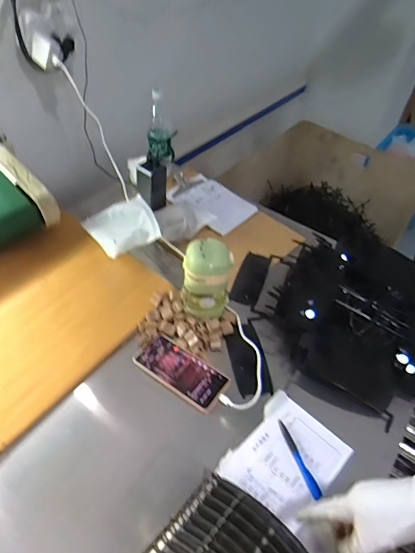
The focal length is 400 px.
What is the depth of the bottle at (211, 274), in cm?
73.0
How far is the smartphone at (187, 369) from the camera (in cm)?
68.2
